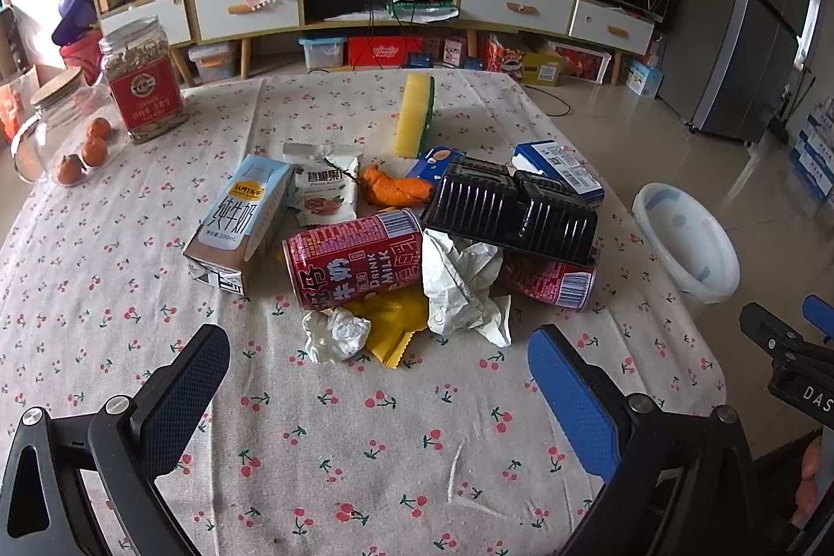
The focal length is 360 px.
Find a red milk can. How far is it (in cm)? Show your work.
Pixel: (356, 258)
Endpoints: (290, 276), (421, 243)
Size in the image = sqrt((421 - 290)^2 + (276 - 243)^2) = 135 px
Actual size ≈ 8.0 cm
Depth = focal length * actual size / size in the image = 360 * 8.0 / 135 = 21.3 cm
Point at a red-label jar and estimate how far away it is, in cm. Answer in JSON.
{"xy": [144, 88], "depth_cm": 33.8}
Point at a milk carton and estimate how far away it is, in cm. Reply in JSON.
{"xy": [240, 219], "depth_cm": 24.3}
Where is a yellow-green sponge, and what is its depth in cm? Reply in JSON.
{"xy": [414, 115], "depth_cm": 32.1}
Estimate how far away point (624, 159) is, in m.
0.950
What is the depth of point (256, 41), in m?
1.217
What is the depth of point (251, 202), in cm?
25.5
